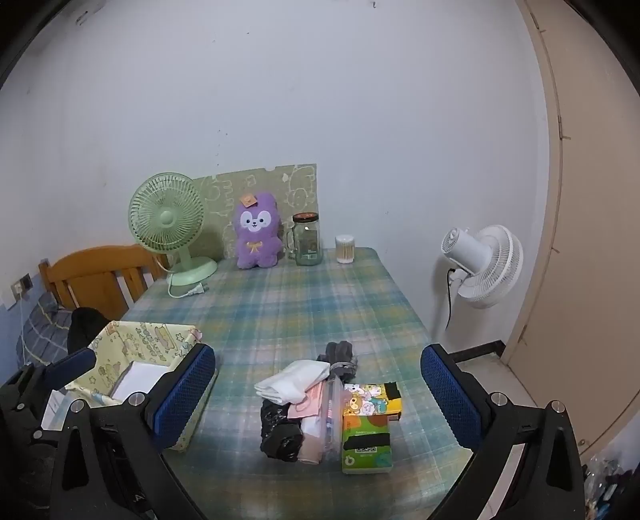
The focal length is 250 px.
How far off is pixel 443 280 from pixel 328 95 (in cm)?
77.7

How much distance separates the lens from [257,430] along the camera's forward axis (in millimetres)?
259

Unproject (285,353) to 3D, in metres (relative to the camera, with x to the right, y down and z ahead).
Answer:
(-0.053, 0.128, 0.388)

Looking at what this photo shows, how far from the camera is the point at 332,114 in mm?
611

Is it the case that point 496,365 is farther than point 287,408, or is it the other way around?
point 496,365

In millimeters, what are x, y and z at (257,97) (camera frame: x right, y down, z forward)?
(-177, -524, 568)

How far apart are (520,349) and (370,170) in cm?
119.1

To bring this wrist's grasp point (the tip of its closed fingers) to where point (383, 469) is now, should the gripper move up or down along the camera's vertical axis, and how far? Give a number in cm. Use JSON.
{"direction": "down", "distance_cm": 16.2}

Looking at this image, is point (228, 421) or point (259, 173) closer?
point (228, 421)

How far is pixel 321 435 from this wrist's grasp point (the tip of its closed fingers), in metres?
0.170

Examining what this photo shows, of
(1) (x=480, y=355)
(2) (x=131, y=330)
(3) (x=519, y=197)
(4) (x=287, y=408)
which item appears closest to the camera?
(4) (x=287, y=408)

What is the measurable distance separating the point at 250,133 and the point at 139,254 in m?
0.567

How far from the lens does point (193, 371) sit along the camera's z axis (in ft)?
0.284

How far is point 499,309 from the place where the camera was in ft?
3.241

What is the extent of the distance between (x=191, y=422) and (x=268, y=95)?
0.785 metres

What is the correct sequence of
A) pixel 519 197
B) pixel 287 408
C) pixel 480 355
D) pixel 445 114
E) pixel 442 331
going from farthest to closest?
pixel 480 355, pixel 442 331, pixel 519 197, pixel 445 114, pixel 287 408

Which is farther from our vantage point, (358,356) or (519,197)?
(519,197)

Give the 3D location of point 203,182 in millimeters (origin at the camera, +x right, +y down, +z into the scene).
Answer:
(-359, -291, 671)

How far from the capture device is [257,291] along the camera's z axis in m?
0.577

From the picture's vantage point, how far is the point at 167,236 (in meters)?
0.531

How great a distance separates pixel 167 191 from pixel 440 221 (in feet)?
2.776

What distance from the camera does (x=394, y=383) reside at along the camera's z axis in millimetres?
290

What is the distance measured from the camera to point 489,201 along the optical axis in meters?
0.746

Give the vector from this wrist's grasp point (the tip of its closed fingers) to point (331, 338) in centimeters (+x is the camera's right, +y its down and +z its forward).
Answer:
(2.1, 7.2, 28.6)

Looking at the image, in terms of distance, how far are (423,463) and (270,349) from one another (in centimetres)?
29.4

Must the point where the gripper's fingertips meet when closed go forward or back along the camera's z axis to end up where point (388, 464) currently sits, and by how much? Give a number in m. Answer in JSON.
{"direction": "forward", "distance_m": 0.060}

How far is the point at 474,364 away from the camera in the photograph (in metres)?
1.116
